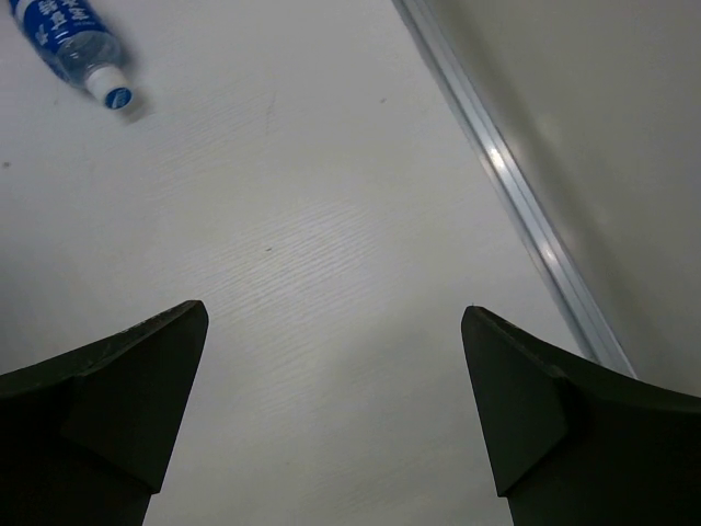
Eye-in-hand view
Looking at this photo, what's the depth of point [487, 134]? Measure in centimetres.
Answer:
It's about 37.5 centimetres away.
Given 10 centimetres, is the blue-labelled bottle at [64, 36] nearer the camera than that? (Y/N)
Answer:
N
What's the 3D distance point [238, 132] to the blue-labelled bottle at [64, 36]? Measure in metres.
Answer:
Roughly 0.153 metres.
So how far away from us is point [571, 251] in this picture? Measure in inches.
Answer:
13.7 inches, roughly.
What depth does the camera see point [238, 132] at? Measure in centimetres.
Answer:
Estimated at 38.1 centimetres.
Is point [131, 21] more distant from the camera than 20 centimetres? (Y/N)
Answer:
Y
